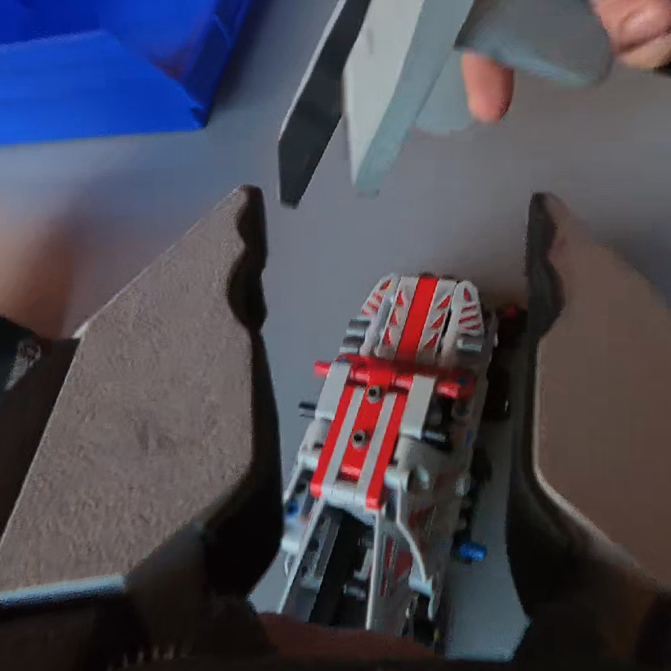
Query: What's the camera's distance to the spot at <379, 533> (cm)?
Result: about 21.8 cm
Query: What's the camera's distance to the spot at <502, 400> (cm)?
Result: about 29.7 cm
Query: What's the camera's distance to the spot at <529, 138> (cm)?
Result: about 35.3 cm
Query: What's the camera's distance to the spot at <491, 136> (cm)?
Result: about 36.3 cm
